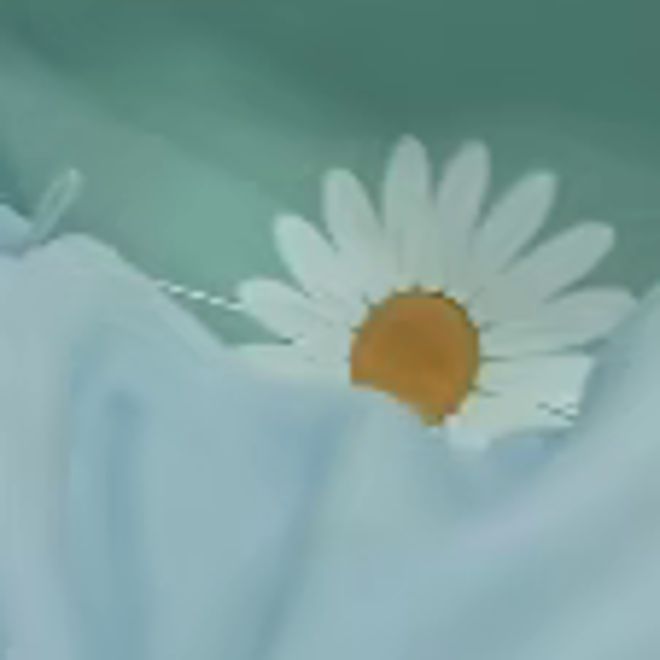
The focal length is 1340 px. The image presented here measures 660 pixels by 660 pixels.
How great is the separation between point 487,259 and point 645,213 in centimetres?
4.3

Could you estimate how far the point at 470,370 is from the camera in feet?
1.264

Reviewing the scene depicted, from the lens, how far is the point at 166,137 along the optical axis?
425 mm

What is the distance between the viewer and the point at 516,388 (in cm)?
38.1

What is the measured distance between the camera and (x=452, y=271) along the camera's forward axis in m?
0.390

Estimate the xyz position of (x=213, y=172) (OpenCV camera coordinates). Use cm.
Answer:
(-3.6, -4.8, 41.9)

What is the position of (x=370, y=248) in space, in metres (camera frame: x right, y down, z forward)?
(0.011, -0.023, 0.399)

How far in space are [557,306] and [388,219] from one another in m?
0.055

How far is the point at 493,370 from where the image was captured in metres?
0.383

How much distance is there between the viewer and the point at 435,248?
0.392 meters

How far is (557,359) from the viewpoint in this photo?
378mm

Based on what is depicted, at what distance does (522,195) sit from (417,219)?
3.0cm

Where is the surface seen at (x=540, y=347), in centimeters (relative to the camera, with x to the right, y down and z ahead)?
(5.7, 0.5, 38.0)

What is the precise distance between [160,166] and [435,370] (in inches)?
4.32

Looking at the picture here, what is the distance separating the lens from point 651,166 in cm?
37.1

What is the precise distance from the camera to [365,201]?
0.400 meters
